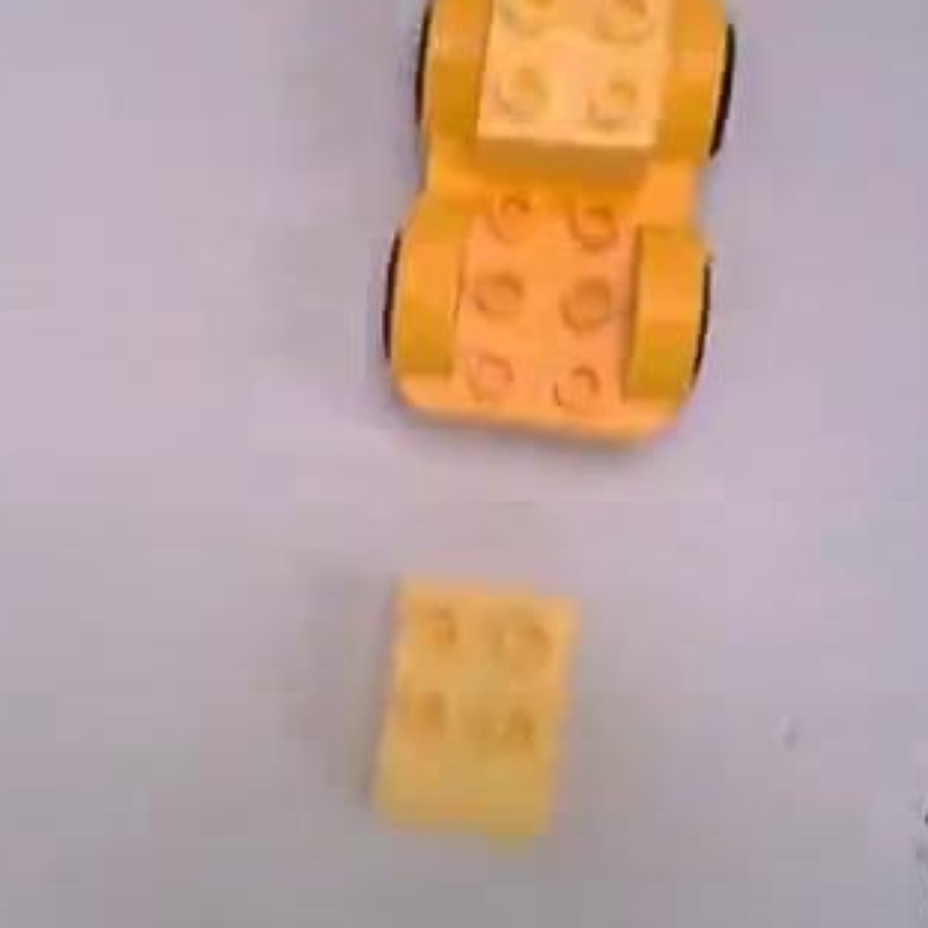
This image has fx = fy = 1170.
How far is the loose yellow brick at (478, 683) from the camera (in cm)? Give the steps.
Actual span ~ 4.3 cm
Edges: (460, 832), (490, 589)
Span in the image = sqrt((490 - 460)**2 + (832 - 589)**2) = 245 px
Distance from the camera = focal length * actual span / span in the image = 1170 * 4.3 / 245 = 20.5 cm
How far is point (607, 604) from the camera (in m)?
0.231
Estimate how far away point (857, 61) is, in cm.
24.6
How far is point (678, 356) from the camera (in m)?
0.206
